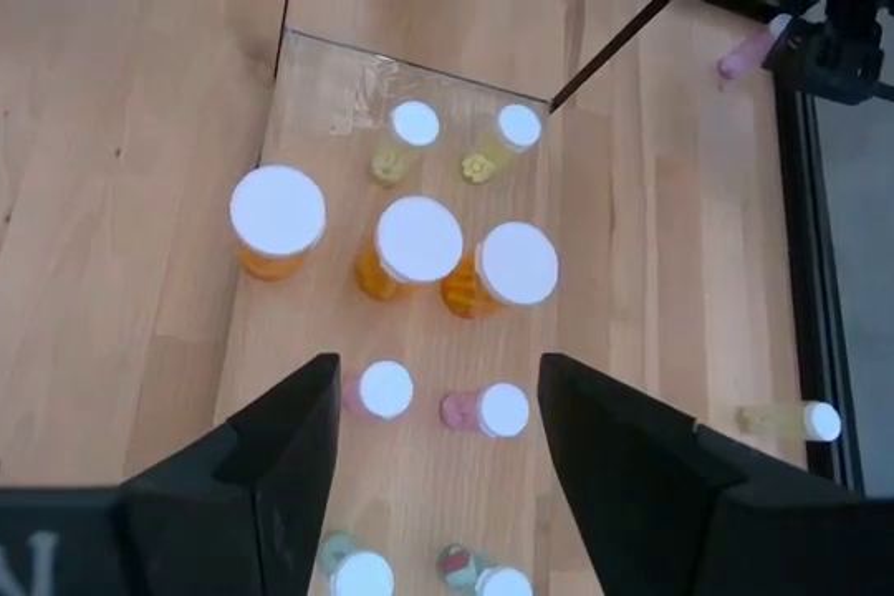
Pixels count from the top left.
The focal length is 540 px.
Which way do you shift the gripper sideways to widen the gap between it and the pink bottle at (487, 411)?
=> left
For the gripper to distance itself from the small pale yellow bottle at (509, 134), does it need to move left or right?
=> left
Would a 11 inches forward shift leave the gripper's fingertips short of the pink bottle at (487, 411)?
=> no
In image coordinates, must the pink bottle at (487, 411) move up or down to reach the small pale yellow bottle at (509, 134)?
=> up
